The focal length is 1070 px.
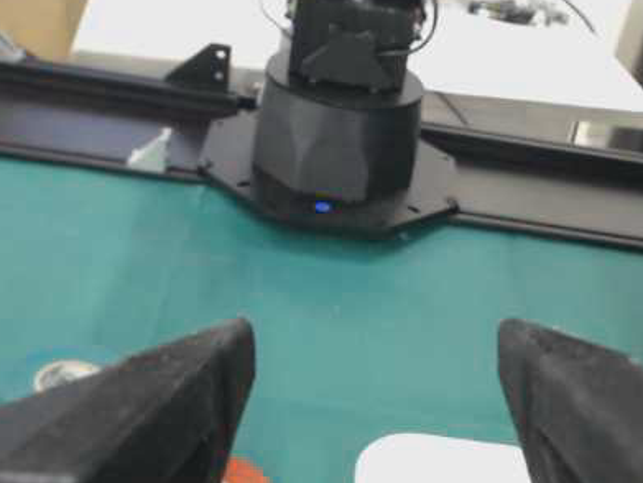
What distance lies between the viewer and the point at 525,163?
3.304 feet

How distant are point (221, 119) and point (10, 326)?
0.40 m

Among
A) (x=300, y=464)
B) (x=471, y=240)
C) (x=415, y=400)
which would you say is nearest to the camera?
(x=300, y=464)

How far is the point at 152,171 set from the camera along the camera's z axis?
879 mm

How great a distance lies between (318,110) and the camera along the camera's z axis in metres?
0.81

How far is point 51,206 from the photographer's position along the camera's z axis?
79.7 centimetres

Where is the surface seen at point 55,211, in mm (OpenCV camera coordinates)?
(-193, -22, 792)

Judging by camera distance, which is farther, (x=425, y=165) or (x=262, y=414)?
(x=425, y=165)

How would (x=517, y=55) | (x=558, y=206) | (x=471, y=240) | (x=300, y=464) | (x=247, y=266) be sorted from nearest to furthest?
(x=300, y=464)
(x=247, y=266)
(x=471, y=240)
(x=558, y=206)
(x=517, y=55)

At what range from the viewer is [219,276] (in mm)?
739

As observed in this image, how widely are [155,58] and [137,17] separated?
16.3cm

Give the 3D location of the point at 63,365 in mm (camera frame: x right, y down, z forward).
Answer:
(-149, 72, 625)

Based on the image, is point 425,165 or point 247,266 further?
point 425,165

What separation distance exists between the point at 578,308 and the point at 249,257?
241 millimetres

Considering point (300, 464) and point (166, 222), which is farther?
point (166, 222)

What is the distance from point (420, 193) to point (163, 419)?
778 millimetres

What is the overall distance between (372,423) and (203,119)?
46.0 centimetres

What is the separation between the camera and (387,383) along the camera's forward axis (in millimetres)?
652

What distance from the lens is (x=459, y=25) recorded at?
1778mm

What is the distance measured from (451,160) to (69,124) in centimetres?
33.3

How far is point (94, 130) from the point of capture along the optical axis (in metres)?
0.94

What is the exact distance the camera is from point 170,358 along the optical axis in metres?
0.13

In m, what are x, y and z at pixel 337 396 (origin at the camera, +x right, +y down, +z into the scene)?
(0.010, 0.092, 0.632)
